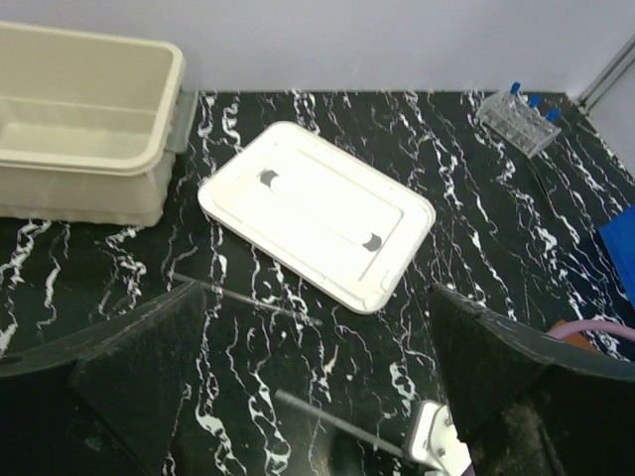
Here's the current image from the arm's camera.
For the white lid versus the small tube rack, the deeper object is the small tube rack.
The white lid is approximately 29cm in width.
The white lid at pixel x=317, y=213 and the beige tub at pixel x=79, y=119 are 37cm apart.
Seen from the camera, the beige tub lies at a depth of 56cm.
